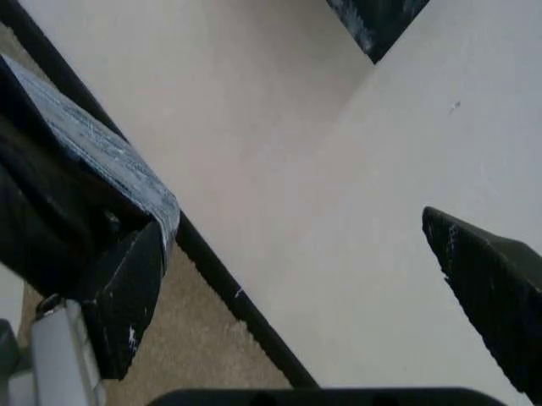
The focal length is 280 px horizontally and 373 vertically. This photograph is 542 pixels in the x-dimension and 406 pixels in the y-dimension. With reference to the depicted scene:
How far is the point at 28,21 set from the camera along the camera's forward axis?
0.444m

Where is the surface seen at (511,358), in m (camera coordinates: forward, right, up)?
(0.077, 0.069, -0.032)

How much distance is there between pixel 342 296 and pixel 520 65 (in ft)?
0.939

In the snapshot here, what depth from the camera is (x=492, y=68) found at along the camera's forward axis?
24.4 centimetres

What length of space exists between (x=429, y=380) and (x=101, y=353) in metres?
0.477

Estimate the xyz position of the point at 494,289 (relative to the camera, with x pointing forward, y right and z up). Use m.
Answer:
(0.081, 0.068, -0.019)

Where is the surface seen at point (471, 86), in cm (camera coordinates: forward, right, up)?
(25.5, 19.0, 8.4)

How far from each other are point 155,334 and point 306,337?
0.255m

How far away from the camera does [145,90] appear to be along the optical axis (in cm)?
41.3

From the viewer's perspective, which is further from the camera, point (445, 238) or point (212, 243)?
point (212, 243)

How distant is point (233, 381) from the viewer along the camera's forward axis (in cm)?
48.6

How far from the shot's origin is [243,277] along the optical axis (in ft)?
1.616

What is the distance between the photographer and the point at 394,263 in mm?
360

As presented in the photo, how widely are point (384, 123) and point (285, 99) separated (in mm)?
114

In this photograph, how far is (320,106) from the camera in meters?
0.320

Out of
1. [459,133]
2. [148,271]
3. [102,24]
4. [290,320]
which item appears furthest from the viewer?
[290,320]

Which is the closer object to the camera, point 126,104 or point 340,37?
point 340,37

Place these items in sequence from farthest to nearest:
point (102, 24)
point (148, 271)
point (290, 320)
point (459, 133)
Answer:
point (290, 320)
point (102, 24)
point (459, 133)
point (148, 271)

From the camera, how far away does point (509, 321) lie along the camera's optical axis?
0.252 ft

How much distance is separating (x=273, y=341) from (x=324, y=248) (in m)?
0.209

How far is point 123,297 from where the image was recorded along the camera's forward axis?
7.8 cm

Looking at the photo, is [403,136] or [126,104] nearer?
[403,136]
